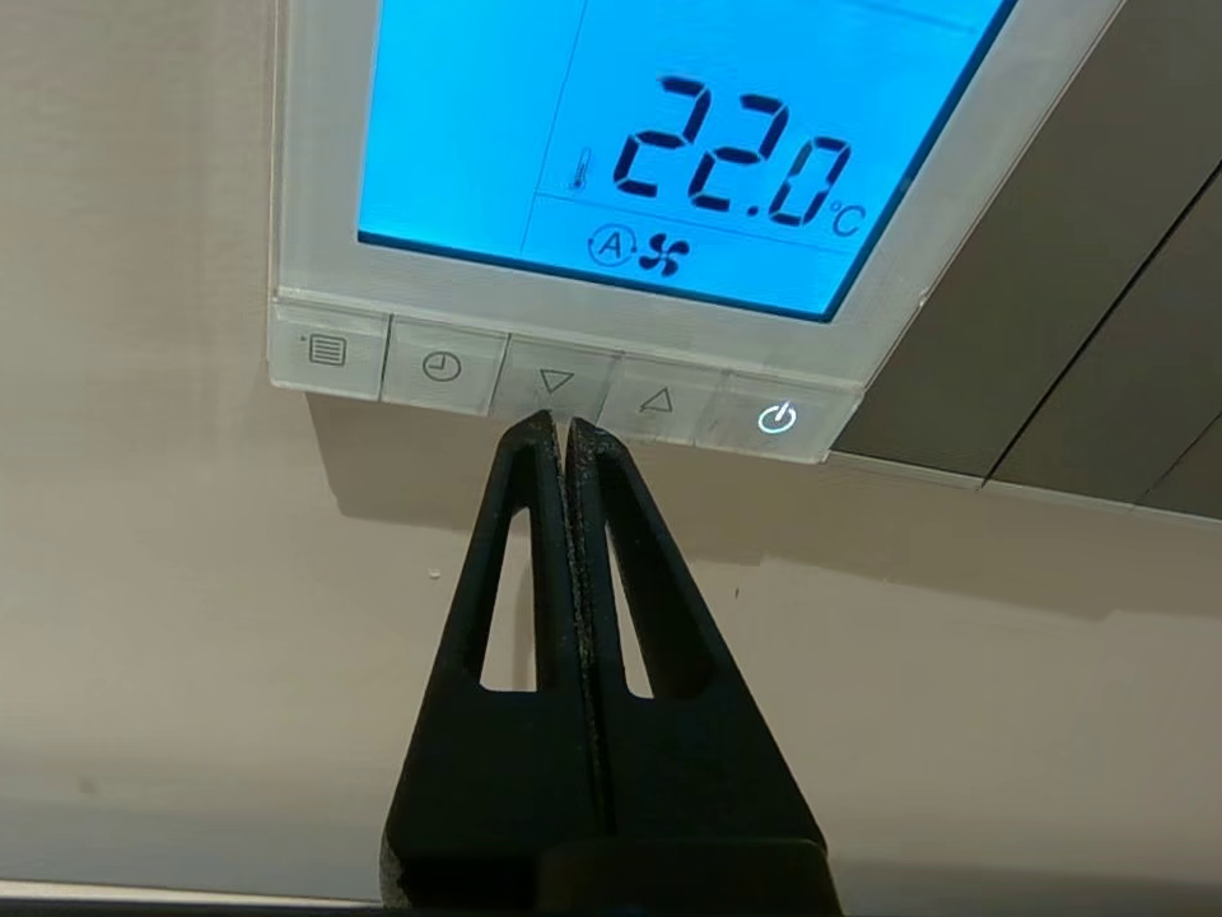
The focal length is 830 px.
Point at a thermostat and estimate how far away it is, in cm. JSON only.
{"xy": [630, 201], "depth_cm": 10.0}
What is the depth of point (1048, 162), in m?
0.100
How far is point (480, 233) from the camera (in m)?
0.102
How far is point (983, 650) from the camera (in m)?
0.196
